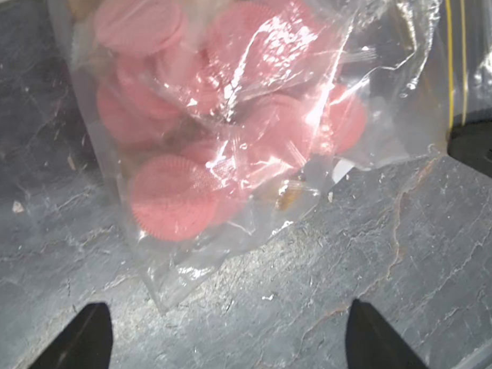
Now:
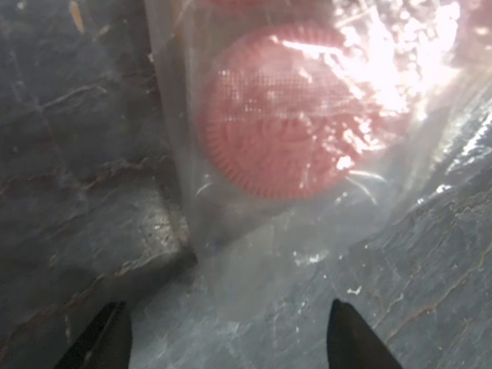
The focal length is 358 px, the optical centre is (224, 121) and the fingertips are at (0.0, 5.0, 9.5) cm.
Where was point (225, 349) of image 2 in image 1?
[174, 335]
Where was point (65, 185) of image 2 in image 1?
[72, 244]
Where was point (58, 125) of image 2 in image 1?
[66, 215]
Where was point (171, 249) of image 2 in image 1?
[133, 274]
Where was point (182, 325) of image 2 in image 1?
[144, 318]
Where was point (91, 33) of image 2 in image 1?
[78, 169]
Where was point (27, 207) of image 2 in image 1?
[54, 257]
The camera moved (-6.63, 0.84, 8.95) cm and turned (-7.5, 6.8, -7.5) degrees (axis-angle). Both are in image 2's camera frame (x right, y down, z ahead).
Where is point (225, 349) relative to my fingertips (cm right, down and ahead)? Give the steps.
Same point in image 1: (174, 335)
Lens distortion: small
Corrected for the turn = (174, 335) rotated by (7.5, -6.8, 7.5) degrees = (111, 270)
Shift in x = 111 − 225 = -114 px
Pixels from centre = 111 − 224 = -113 px
Depth = (focal length × move right − pixels from centre × move ahead) ÷ shift = (358 × (-6.63) − (-113) × 8.95) ÷ (-114) = (-2373.54 − (-1011.35)) ÷ (-114) = -1362.19 ÷ (-114) = 11.9 cm
Right of the camera ≈ 0.0 cm
Down from the camera ≈ 7.1 cm
From the fingertips = (right, down, depth) − fingertips = (0.0, 7.1, 11.9) − (0.0, 5.0, 9.5) = (0.0, 2.1, 2.4) cm
Is that point where the fingertips would close? no
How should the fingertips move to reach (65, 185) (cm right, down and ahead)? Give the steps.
Same point in image 1: (72, 244)
Lens distortion: small
Corrected for the turn = (72, 244) rotated by (7.5, -6.8, 7.5) degrees = (13, 176)
Shift in x = 13 − 65 = -52 px
Pixels from centre = 13 − 224 = -211 px
Depth = (focal length × move right − pixels from centre × move ahead) ÷ shift = (358 × (-6.63) − (-211) × 8.95) ÷ (-52) = (-2373.54 − (-1888.45)) ÷ (-52) = -485.09 ÷ (-52) = 9.3 cm
Right of the camera ≈ -4.1 cm
Down from the camera ≈ 1.5 cm
From the fingertips = (right, down, depth) − fingertips = (-4.1, 1.5, 9.3) − (0.0, 5.0, 9.5) = (-4.1, -3.5, -0.2) cm
Is that point where the fingertips would close? no
